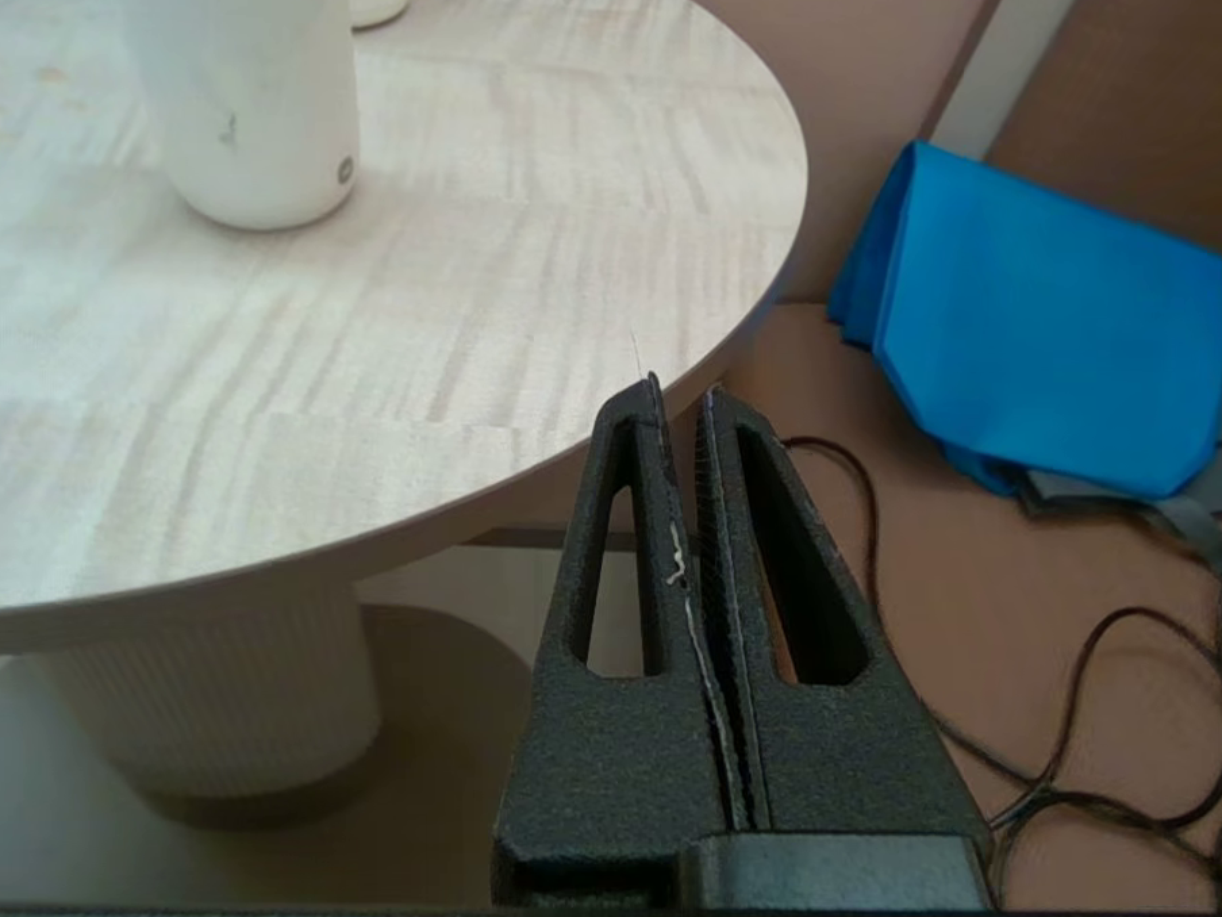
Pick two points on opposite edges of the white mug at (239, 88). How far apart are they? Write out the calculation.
Actual span ≈ 6.7 cm
Edge pixels: (147, 95), (354, 80)
Apparent span = sqrt((354 - 147)^2 + (95 - 80)^2) = 208 px
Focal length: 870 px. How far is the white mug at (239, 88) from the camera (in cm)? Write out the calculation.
Depth = focal length * actual span / apparent span = 870 * 6.7 / 208 = 28.0 cm
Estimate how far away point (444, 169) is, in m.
0.361
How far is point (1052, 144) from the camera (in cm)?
73.1
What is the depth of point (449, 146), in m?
0.375
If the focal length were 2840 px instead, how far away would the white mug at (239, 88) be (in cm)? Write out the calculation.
Depth = focal length * actual span / apparent span = 2840 * 6.7 / 208 = 91.5 cm
